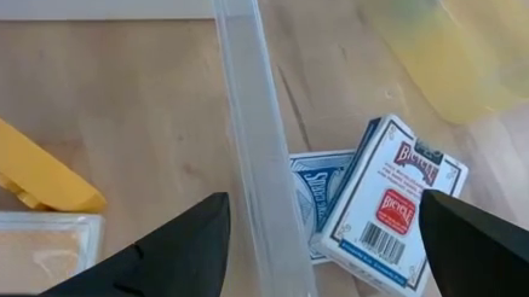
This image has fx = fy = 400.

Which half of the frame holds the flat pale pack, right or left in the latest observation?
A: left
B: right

A: left

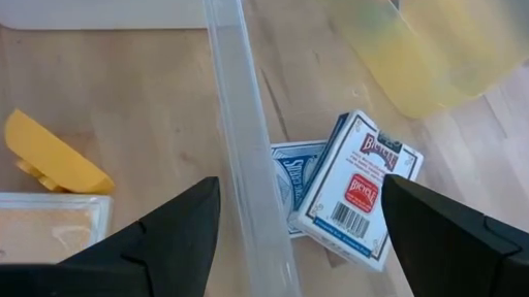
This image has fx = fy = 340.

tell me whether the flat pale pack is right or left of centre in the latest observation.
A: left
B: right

A: left

